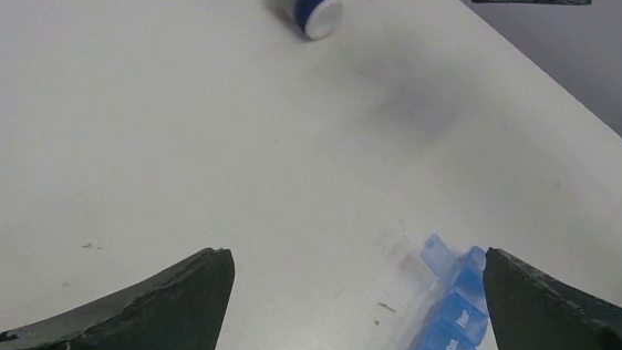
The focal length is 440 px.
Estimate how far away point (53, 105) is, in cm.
32.4
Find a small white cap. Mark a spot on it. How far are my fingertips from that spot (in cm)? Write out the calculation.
Where the fingertips would meet: at (354, 258), depth ~ 14.9 cm
Small white cap: at (325, 18), depth ~ 46.1 cm
Ahead = object depth - fingertip depth = 46.1 - 14.9 = 31.2 cm
Right of the fingertips ~ -3.1 cm
Down from the fingertips ~ -21.8 cm
Total distance = sqrt(ahead**2 + right**2 + down**2) = sqrt(31.2**2 + (-3.1)**2 + (-21.8)**2) = 38.2 cm
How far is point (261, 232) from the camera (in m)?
0.34
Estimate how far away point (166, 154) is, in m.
0.34
